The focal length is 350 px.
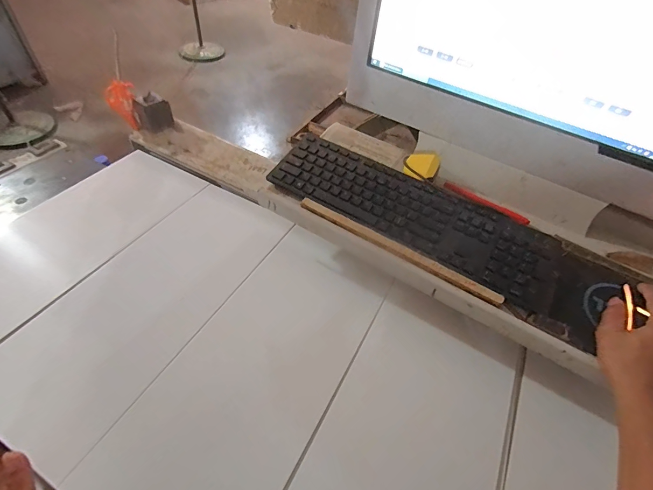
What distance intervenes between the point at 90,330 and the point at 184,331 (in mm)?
125

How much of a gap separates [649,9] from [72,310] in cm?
79.4

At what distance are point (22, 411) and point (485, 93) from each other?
72.0 cm

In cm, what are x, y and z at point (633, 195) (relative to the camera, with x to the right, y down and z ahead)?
(43.1, -7.0, 48.7)

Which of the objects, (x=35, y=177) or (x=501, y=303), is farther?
(x=35, y=177)

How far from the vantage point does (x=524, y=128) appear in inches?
19.99

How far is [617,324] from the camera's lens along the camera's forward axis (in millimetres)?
412

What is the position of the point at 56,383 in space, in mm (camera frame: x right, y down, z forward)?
(-326, 167, 420)

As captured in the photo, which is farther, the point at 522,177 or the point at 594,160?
the point at 522,177

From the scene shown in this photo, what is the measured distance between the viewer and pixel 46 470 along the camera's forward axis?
0.356m

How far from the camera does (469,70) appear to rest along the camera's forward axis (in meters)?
0.505

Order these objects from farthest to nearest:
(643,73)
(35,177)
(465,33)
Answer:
(35,177), (465,33), (643,73)

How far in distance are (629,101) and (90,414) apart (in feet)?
2.451

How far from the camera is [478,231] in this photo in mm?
508

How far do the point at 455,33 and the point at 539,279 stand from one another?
36.3cm

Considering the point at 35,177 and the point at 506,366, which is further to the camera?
the point at 35,177

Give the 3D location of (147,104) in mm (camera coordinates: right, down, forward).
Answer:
(-381, -299, 740)

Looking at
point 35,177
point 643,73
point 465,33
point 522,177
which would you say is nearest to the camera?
point 643,73

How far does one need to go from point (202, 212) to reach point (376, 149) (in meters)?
0.342

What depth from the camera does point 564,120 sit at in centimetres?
47.4

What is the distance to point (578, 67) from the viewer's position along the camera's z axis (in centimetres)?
43.6

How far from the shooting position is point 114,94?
0.726 meters

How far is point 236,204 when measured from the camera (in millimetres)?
655
